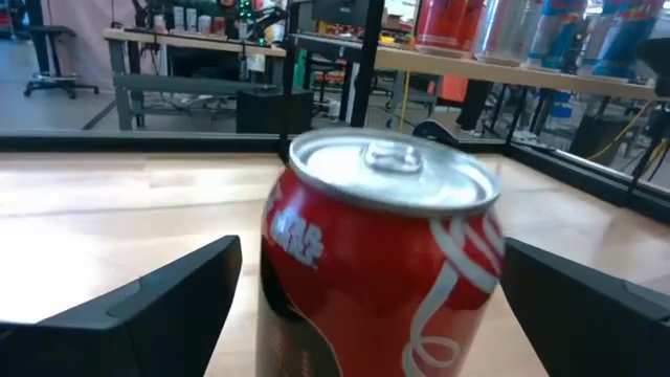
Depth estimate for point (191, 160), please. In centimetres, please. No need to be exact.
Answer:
About 40 centimetres.
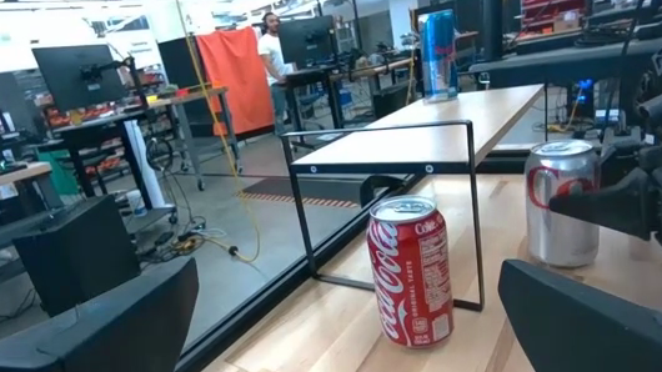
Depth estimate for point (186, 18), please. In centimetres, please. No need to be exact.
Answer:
About 469 centimetres.
